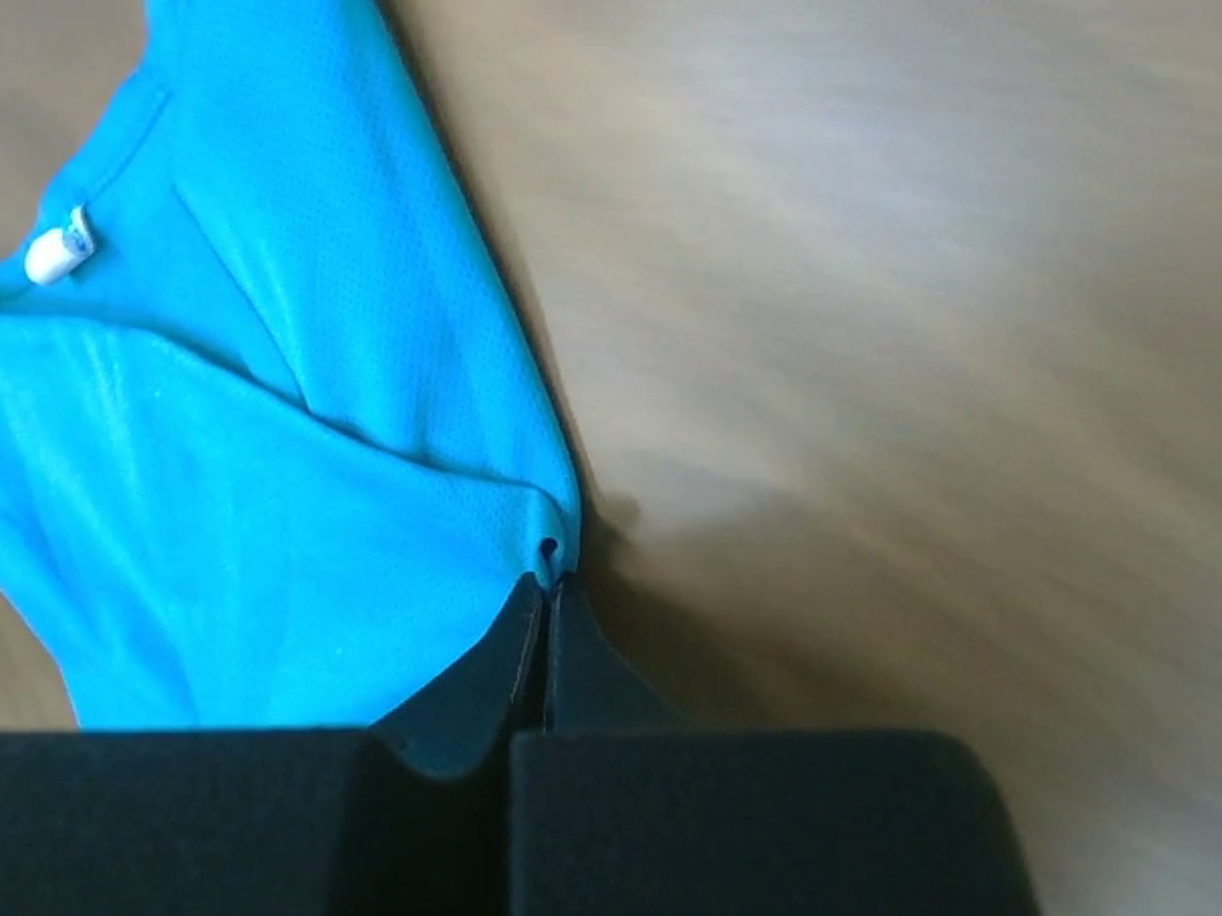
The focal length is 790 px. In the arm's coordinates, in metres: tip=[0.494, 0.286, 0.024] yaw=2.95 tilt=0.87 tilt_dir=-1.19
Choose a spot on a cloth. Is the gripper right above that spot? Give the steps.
Cloth: pixel (252, 458)
Where the gripper would land: (551, 591)
Gap right in the picture: about -0.081 m
Gap up in the picture: about 0.021 m
Picture right, in the arm's axes = (cos(yaw), sin(yaw)) = (cos(2.95), sin(2.95)) = (-0.982, 0.190)
Picture up, in the arm's axes = (-sin(yaw), cos(yaw)) = (-0.190, -0.982)
Move = gap right * picture right + gap up * picture up = -0.081 * (-0.982, 0.190) + 0.021 * (-0.190, -0.982) = (0.076, -0.036) m
Goal = tip + move = (0.494, 0.286) + (0.076, -0.036) = (0.570, 0.250) m
Distance to move = sqrt(0.076^2 + (-0.036)^2) = 0.084 m
Lined up (within 0.02 m)? 0.084 >= 0.02, so no
